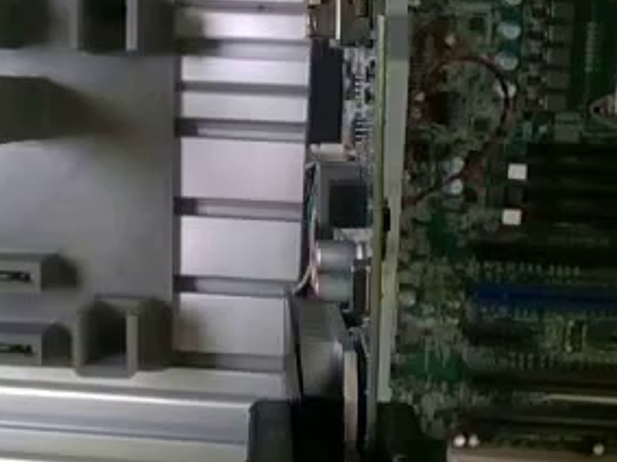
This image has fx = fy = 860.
How far is the spot at pixel (600, 430) away from the spot at pixel (476, 186) (cm)?

13.1 cm

Report the point-to-point distance between the spot at pixel (539, 454) and the spot at pixel (201, 94). I need it in cm.

23.8 cm

The spot at pixel (539, 454) is how far from the camera (cm)?

41.7 cm

Is the spot at pixel (81, 312) out past 20 cm from the camera?

yes

Report the depth value at the spot at pixel (600, 430). I need it in cm.

41.6 cm

How far would I have to move to get from the spot at pixel (424, 162) to the spot at pixel (138, 447) in a straight line (cm)?

20.7 cm

Estimate the camera's range to the spot at pixel (476, 186). I need it in cm.

40.4 cm

